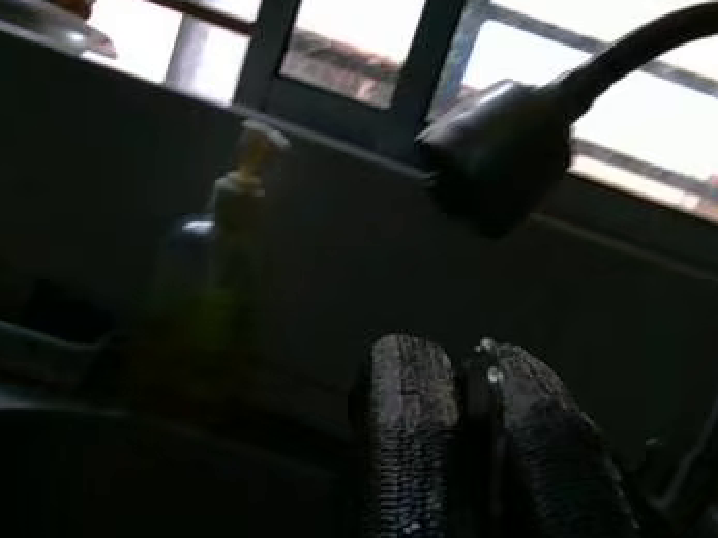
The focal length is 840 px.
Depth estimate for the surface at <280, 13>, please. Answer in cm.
63.7 centimetres
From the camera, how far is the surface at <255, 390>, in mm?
572 millimetres
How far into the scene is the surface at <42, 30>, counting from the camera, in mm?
795 millimetres
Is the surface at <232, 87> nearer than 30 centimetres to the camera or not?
No
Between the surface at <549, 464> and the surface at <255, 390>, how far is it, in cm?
51.5 centimetres
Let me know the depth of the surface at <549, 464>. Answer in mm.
69 millimetres
